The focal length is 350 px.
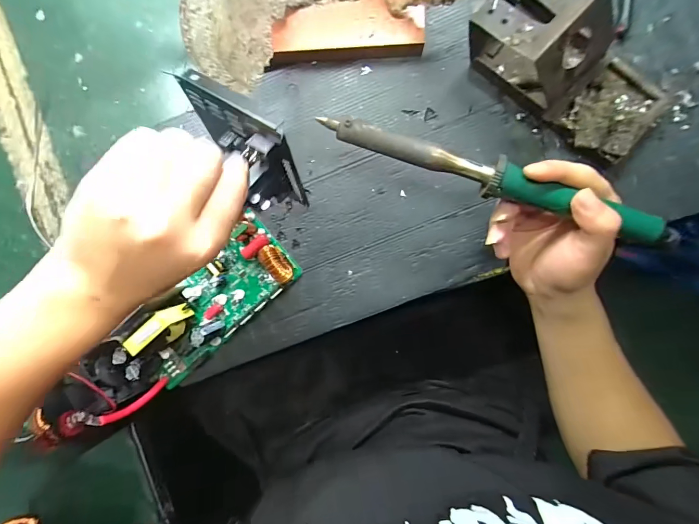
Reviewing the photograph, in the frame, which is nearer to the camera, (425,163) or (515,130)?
(425,163)

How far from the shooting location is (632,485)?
0.295 meters

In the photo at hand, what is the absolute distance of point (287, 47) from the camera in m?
0.323

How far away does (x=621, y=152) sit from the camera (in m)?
0.313

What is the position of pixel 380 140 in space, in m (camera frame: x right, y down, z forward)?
(0.023, -0.091, 0.264)

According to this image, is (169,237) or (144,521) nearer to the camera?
(169,237)

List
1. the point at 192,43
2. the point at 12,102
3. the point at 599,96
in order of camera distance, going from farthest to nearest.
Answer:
1. the point at 12,102
2. the point at 599,96
3. the point at 192,43

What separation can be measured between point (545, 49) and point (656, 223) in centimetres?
14.8

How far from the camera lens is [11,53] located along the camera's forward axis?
0.362 meters

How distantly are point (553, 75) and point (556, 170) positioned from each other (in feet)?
0.306

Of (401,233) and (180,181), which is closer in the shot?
(180,181)

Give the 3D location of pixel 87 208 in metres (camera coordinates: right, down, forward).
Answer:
(-0.145, -0.030, 0.195)

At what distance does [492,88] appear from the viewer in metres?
0.338

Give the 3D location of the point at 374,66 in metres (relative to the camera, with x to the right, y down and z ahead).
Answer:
(0.024, -0.190, 0.343)

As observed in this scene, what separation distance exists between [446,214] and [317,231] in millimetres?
127

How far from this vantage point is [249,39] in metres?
0.292

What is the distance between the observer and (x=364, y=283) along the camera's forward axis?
0.352 meters

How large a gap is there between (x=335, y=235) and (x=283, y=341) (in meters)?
0.120

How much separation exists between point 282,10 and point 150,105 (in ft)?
0.533

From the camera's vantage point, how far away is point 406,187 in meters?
0.345

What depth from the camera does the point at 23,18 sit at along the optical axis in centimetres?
35.5

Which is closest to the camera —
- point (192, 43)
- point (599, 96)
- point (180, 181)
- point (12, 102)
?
point (180, 181)

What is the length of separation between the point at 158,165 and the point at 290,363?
0.406 meters
